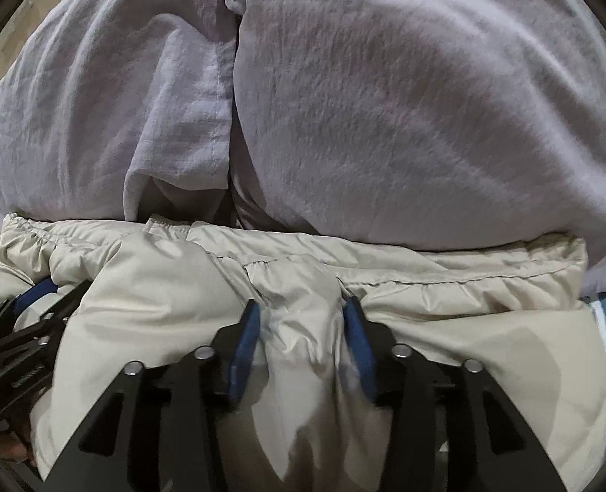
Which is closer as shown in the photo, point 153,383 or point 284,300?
point 153,383

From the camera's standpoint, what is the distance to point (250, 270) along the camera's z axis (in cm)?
12.8

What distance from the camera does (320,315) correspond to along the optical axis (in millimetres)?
102

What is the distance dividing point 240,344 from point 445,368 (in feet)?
0.236

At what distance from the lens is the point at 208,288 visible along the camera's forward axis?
0.395ft

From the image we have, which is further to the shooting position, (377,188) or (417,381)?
(377,188)

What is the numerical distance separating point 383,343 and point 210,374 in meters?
0.059

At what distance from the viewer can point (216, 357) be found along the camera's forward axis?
0.239 ft

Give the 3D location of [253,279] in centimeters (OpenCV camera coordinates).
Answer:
(-2.5, 1.7, 12.4)

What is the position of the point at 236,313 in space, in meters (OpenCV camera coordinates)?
(-0.032, 0.033, 0.114)

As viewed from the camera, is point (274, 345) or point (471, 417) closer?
point (471, 417)

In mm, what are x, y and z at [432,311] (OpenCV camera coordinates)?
(63, 32, 106)

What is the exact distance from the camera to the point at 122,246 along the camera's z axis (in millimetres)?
126

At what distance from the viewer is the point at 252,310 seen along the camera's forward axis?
0.106 metres

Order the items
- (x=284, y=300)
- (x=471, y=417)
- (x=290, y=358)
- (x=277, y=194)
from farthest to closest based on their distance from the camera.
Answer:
(x=277, y=194), (x=284, y=300), (x=290, y=358), (x=471, y=417)

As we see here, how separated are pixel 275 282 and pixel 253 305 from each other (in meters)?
0.017

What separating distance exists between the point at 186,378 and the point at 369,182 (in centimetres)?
11.7

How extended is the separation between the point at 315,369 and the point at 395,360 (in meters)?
0.032

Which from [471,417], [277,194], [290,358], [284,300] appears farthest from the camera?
[277,194]

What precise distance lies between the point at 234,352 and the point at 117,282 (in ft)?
0.299

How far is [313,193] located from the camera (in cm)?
13.8

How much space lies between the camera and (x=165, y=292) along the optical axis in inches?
4.41

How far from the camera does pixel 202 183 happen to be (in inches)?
5.80
